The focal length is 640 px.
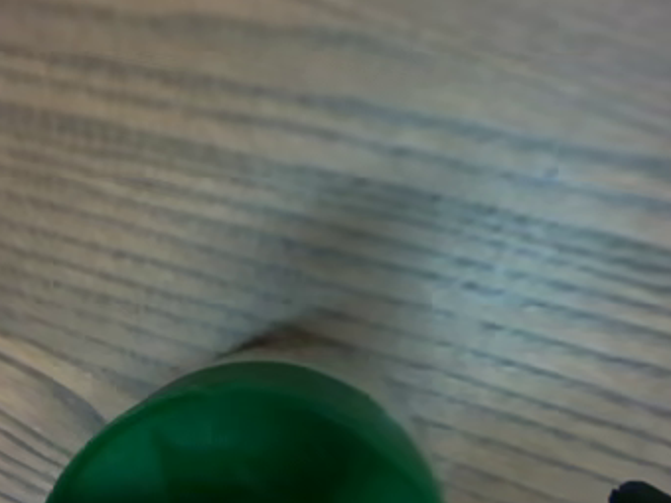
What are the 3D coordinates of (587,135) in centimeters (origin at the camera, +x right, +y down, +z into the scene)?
(6.7, -3.1, 17.7)

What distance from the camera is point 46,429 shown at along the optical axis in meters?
0.176

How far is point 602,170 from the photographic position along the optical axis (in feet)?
0.578

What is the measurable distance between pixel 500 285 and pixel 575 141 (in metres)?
0.044

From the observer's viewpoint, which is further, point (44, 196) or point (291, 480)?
point (44, 196)

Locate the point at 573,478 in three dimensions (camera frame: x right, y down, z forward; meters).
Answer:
(0.063, 0.060, 0.170)

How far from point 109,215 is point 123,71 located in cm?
4.2

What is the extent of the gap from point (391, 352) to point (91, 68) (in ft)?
0.387

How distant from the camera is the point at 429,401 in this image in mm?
173

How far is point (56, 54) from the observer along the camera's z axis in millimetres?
184

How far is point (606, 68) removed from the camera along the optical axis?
17.8 cm

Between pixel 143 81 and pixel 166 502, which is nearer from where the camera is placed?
pixel 166 502

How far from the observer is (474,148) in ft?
0.583

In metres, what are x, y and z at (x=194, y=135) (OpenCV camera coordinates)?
(-0.040, -0.033, 0.181)

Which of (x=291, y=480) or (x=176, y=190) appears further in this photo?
(x=176, y=190)

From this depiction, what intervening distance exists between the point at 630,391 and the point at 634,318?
0.019 m

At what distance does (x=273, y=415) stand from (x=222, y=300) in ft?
0.299

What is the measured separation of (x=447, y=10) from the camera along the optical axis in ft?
0.594

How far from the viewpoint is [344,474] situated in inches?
3.47

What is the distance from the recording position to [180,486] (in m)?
0.088

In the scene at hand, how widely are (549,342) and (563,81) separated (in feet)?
0.231
